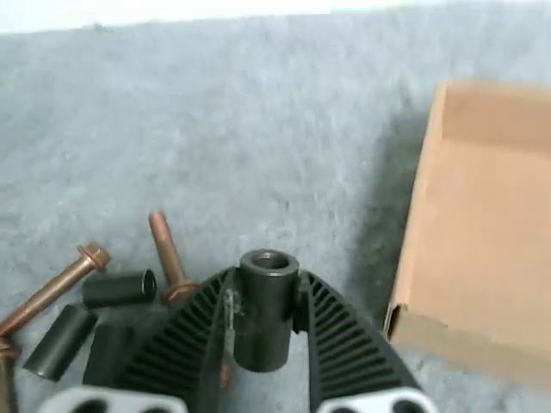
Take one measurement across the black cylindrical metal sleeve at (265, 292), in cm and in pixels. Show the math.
Physical span: about 4.0 cm
Edges: (255, 371), (271, 249)
Span in pixels = sqrt((271 - 255)^2 + (371 - 249)^2) = 123 px
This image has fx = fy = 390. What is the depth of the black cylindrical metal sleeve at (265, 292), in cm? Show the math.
Depth = focal length * physical span / span in pixels = 390 * 4.0 / 123 = 12.7 cm
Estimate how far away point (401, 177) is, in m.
0.25
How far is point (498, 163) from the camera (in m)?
0.24
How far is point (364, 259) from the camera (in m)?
0.21
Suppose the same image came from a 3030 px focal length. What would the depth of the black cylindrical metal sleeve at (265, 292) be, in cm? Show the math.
Depth = focal length * physical span / span in pixels = 3030 * 4.0 / 123 = 98.5 cm
